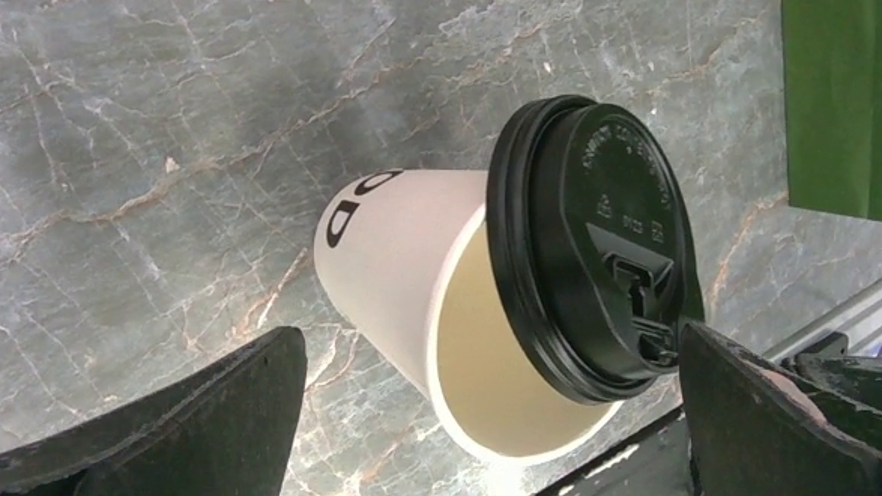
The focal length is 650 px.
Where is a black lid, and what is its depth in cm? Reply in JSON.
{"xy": [591, 242], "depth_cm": 16.3}
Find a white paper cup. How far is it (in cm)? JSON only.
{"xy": [400, 236], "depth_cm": 18.3}
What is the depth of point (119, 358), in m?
0.22
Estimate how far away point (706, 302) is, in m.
0.42
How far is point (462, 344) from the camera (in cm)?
17.9
